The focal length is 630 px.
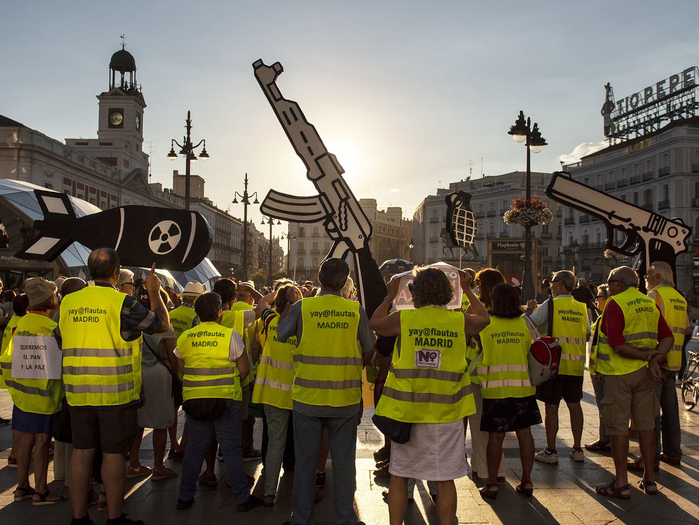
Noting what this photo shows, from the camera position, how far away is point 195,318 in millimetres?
5894

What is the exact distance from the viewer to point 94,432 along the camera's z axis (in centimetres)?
438

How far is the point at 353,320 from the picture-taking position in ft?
14.1

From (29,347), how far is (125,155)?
73.0 metres

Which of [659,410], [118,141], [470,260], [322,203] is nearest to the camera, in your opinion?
[659,410]

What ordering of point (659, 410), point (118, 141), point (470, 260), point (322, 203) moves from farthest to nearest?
point (118, 141)
point (470, 260)
point (322, 203)
point (659, 410)

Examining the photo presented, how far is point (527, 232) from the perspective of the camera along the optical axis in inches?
567

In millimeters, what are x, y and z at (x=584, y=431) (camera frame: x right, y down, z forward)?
(2861, 2054, 7607)

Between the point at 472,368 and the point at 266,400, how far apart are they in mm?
1696

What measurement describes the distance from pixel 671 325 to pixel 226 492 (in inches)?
180

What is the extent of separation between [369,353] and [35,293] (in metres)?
2.86

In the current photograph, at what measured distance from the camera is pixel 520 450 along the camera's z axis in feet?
17.1

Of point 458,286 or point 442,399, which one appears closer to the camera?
point 442,399

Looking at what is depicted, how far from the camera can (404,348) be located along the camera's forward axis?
12.7ft

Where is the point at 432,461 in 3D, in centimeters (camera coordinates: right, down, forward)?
(51, 122, 386)

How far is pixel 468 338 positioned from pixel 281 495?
7.12 feet

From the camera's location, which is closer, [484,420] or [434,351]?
[434,351]

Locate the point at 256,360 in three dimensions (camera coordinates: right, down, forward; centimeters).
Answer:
(-82, 86, 559)

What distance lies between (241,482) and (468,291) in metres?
2.27

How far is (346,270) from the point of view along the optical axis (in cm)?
449

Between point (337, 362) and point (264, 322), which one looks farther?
point (264, 322)

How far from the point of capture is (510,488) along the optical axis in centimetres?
538

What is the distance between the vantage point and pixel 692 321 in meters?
29.6
